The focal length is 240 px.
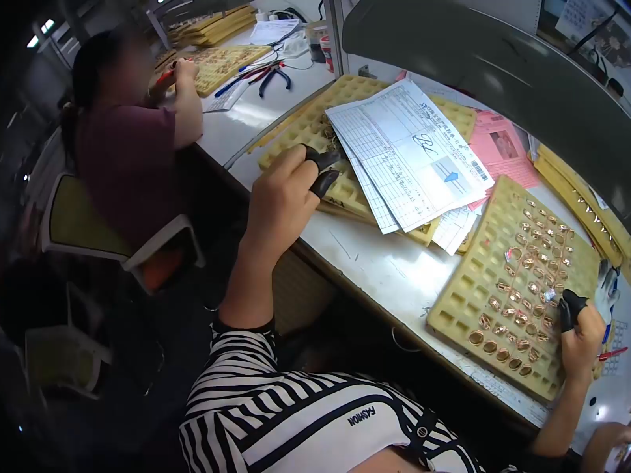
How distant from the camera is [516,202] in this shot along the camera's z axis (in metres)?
0.26

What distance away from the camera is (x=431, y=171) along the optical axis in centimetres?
26.7

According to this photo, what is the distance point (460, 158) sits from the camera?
262 millimetres

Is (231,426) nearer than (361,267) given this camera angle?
Yes

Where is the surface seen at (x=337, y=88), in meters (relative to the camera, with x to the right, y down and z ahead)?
(0.034, -0.270, 0.380)

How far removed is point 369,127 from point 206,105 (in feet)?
1.49

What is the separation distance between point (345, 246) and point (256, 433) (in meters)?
0.24

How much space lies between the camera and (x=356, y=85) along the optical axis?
0.38 meters

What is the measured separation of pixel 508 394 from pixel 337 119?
1.484 ft

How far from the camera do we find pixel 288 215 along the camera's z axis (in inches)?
9.28

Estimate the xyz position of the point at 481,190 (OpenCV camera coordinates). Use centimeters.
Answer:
(20.3, -5.7, 24.3)

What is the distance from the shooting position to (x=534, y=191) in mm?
271

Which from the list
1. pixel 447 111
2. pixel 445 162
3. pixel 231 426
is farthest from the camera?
pixel 447 111

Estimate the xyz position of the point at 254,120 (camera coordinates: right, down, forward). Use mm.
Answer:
(-209, -385, 728)

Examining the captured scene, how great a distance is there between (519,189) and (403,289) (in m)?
0.25

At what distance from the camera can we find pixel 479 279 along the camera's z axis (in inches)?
9.44

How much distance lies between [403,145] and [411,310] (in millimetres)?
210

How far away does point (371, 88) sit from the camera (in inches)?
14.22

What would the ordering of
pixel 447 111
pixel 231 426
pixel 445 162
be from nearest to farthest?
pixel 231 426
pixel 445 162
pixel 447 111

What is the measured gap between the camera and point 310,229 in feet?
1.10

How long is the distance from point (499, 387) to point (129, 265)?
894mm

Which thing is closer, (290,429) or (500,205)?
(290,429)
